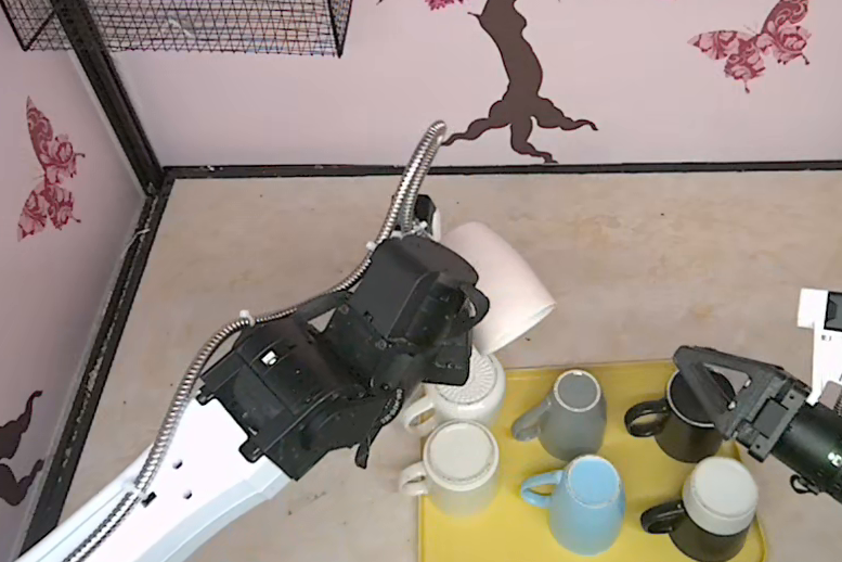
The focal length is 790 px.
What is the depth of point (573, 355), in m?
1.024
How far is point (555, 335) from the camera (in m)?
1.047
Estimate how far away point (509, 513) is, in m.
0.897
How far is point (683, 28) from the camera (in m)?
1.107
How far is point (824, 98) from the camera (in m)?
1.201
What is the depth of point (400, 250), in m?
0.487
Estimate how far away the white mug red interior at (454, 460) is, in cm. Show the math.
Physical span ≈ 10.3 cm
Edge pixels: (406, 465), (501, 454)
Apparent span = √((501 - 406)² + (465 - 454)²) = 96 px
Distance = focal length · physical span / apparent span = 790 · 10.3 / 96 = 84.8 cm
